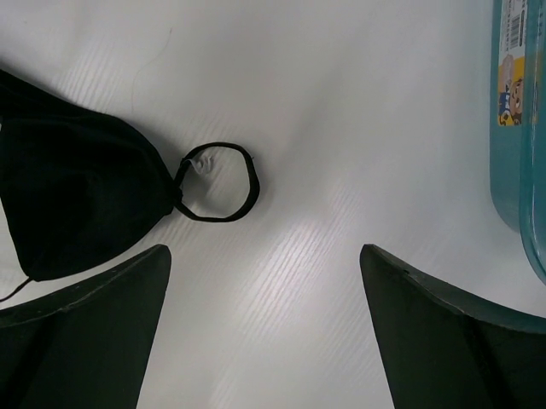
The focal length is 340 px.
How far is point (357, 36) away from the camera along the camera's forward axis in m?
0.247

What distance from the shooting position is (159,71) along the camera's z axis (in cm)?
25.4

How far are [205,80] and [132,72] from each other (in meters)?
0.056

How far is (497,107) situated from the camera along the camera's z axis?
0.774 feet

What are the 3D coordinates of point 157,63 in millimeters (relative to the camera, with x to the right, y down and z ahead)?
(-88, -110, 253)

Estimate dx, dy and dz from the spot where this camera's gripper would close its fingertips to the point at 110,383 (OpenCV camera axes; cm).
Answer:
(-4.2, 3.0, -5.5)

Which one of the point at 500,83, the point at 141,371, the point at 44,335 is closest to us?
the point at 44,335

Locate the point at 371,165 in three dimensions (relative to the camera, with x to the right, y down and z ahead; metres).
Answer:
(0.078, -0.033, 0.263)

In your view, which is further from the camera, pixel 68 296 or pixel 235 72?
pixel 235 72

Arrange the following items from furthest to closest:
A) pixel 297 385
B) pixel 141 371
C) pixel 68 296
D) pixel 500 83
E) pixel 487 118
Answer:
pixel 297 385 → pixel 487 118 → pixel 500 83 → pixel 141 371 → pixel 68 296

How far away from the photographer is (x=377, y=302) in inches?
5.04

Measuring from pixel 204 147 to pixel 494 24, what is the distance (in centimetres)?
23.1

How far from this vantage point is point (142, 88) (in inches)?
10.08

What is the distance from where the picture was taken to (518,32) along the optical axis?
203mm

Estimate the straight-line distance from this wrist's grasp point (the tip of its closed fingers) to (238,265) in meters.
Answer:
0.135

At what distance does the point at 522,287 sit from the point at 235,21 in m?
0.316

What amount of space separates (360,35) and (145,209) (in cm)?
20.1

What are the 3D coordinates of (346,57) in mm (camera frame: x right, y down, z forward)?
(56, -113, 250)

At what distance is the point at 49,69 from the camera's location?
0.837ft

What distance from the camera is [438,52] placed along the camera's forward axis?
248mm

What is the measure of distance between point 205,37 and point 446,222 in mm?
239

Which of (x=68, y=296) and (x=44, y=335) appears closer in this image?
(x=44, y=335)

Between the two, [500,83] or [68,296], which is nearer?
[68,296]

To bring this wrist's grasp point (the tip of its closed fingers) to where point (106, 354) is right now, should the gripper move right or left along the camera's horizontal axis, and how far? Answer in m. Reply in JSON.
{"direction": "left", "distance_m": 0.042}

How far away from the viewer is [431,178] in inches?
10.38

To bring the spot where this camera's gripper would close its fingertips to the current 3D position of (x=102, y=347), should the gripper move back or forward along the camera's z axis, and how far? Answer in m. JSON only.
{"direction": "back", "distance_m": 0.060}

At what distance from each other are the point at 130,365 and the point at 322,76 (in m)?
0.226
